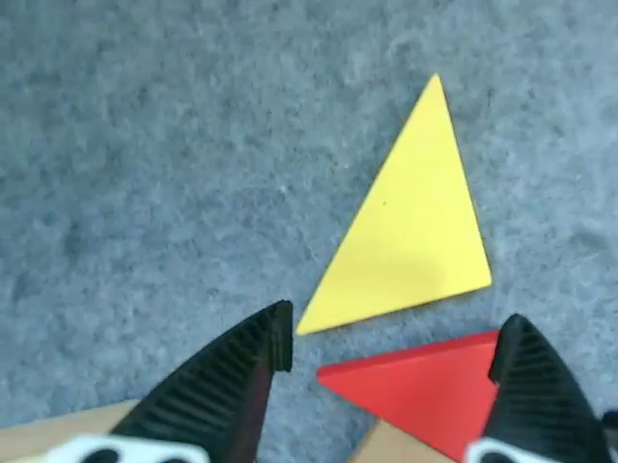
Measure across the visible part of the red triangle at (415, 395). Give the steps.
Real span ~ 3.3 cm
Endpoints: (406, 349), (426, 443)
Span in pixels = sqrt((426 - 406)**2 + (443 - 349)**2) = 96 px
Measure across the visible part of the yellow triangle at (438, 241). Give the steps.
Real span ~ 4.6 cm
Endpoints: (364, 202), (489, 269)
Span in pixels = sqrt((489 - 364)**2 + (269 - 202)**2) = 142 px
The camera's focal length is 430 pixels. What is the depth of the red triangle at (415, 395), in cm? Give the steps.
Depth = focal length * real span / span in pixels = 430 * 3.3 / 96 = 14.8 cm
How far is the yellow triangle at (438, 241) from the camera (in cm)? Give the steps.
Depth = focal length * real span / span in pixels = 430 * 4.6 / 142 = 13.9 cm
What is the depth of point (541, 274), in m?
0.142
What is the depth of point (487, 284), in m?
0.141
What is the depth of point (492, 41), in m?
0.132
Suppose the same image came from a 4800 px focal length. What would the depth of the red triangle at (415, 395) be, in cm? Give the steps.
Depth = focal length * real span / span in pixels = 4800 * 3.3 / 96 = 165.0 cm
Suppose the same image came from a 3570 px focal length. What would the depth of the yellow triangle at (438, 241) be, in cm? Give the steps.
Depth = focal length * real span / span in pixels = 3570 * 4.6 / 142 = 115.6 cm
